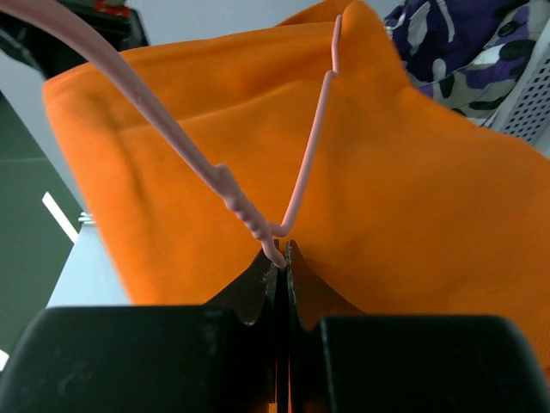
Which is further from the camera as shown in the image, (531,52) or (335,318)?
(531,52)

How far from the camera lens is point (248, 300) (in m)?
0.08

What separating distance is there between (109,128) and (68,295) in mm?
825

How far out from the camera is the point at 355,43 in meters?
0.25

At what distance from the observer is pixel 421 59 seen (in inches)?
17.05

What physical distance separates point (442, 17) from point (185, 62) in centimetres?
33.6

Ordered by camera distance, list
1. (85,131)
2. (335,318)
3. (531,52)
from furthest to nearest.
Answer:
(531,52) → (85,131) → (335,318)

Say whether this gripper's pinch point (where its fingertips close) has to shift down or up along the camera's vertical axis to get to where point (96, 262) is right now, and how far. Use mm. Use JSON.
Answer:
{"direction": "down", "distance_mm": 133}

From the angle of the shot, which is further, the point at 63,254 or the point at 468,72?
the point at 63,254

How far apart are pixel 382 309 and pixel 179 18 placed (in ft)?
2.10

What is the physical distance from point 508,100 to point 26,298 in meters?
2.70

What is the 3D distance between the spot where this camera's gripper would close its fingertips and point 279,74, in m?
0.14

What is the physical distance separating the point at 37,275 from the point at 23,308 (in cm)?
24.1

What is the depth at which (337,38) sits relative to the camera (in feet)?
0.81

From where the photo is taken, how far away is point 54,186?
8.528ft

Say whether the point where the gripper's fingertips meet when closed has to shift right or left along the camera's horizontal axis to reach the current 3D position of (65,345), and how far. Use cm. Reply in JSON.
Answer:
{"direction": "left", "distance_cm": 2.2}

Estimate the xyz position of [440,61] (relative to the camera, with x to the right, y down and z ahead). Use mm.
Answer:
(209, -188, 430)

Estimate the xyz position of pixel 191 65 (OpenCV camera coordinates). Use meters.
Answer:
(-0.058, -0.092, 0.218)

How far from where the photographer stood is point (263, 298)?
0.09 m

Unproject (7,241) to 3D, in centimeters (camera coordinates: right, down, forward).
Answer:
(-176.1, 22.2, 214.7)

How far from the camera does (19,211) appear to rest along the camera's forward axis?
2.29 m

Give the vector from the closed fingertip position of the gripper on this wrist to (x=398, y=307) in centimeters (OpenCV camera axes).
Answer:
(5.3, 2.7, 0.3)

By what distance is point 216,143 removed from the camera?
20.3 cm

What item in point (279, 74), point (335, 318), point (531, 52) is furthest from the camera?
point (531, 52)

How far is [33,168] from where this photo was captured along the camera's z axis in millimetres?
2484

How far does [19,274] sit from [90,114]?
257.4 centimetres

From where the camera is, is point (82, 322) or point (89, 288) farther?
point (89, 288)
